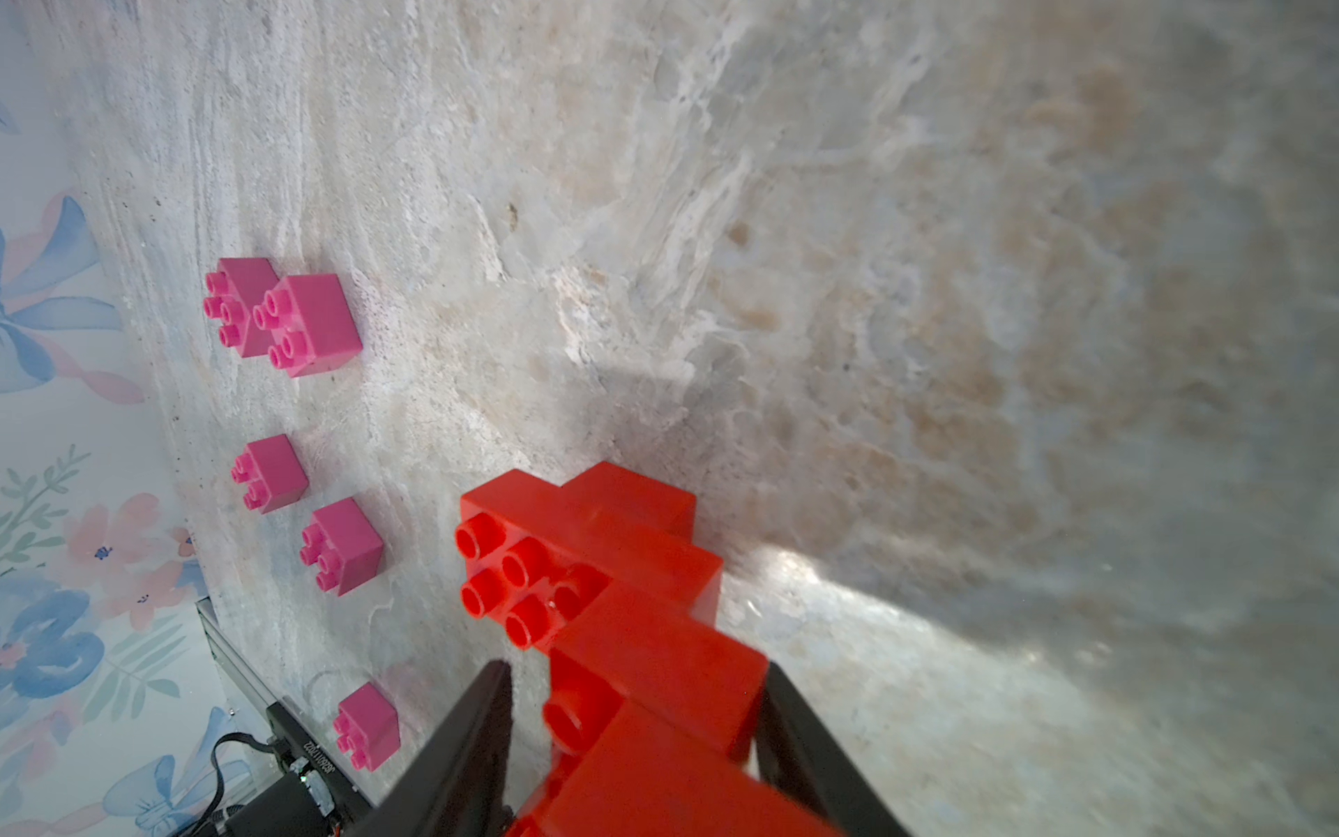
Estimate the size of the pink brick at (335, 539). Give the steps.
Actual size ≈ 4.2 cm
Edges: (317, 510), (363, 584)
Apparent size = √((363 − 317)² + (584 − 510)²) = 87 px
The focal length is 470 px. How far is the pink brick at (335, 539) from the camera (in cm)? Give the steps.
Depth = focal length × actual size ÷ apparent size = 470 × 4.2 ÷ 87 = 22.7 cm
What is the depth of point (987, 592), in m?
0.092
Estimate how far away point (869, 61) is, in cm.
8.1
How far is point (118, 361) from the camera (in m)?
0.468
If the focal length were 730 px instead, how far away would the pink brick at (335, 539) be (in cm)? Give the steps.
Depth = focal length × actual size ÷ apparent size = 730 × 4.2 ÷ 87 = 35.2 cm
